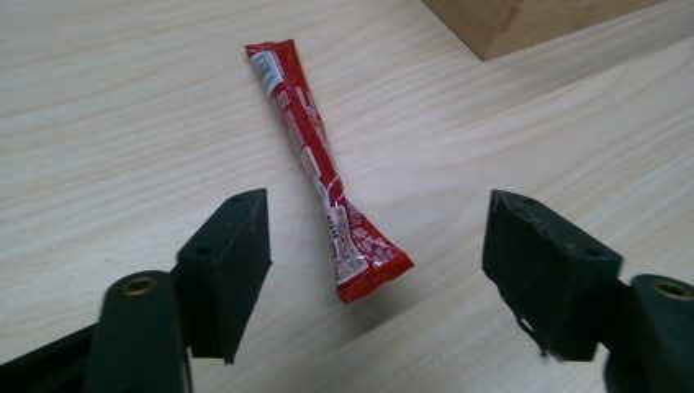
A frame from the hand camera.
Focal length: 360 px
Which is farther out, the spot at (374, 136) or the red sachet near (316, 161)? Reply in plain English.
The spot at (374, 136) is more distant.
How long would a straight line from the spot at (292, 194) to the red sachet near (316, 161) be? Reply in plain English.
It comes to 0.019m.
How far into the scene is the spot at (475, 331), counting from the camera? Reply in plain English.
Estimated at 0.129m.
I need the actual distance from the spot at (141, 292) to the spot at (578, 64), not the on-screen one. Reply in plain English.
That's roughly 0.244m.
Out of the spot at (292, 194) and the spot at (630, 315), which one is the farther away? Reply in plain English.
The spot at (292, 194) is more distant.
